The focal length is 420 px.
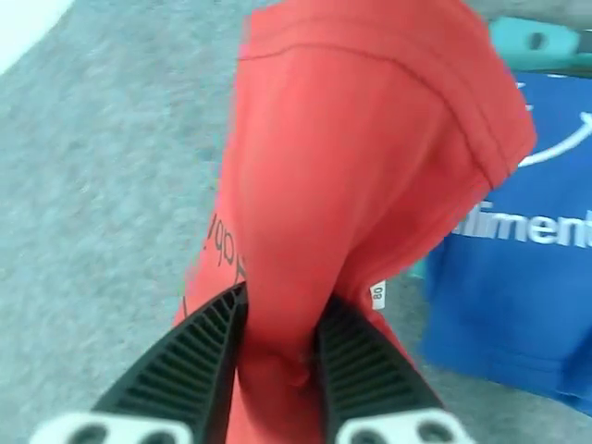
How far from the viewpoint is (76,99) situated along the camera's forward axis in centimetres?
33.0

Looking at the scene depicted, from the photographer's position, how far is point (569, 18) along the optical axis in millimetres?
262

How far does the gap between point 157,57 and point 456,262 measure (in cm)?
25.9

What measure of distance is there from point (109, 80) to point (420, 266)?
10.63 inches

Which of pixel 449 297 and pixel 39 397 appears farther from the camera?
pixel 39 397

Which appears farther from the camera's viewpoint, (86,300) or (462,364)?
(86,300)

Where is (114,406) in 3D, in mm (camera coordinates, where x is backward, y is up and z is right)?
(-79, -35, -36)

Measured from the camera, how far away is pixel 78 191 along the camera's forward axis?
328 mm

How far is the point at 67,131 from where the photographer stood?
330 millimetres

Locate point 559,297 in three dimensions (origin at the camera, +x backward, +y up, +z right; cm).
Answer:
(-20.6, -3.7, 12.5)

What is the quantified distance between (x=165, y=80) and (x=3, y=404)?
0.963 ft

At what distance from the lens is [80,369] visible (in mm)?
324

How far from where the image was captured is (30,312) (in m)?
0.333

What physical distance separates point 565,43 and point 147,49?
0.923ft

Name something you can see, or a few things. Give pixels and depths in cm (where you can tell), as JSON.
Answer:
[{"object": "red shirt", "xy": [352, 166]}, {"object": "blue shirt", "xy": [517, 277], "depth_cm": 20.9}]

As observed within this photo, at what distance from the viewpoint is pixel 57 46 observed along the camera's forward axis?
33.4 cm

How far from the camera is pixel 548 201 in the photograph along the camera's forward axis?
20.6 cm

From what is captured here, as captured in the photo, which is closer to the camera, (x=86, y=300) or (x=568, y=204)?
(x=568, y=204)
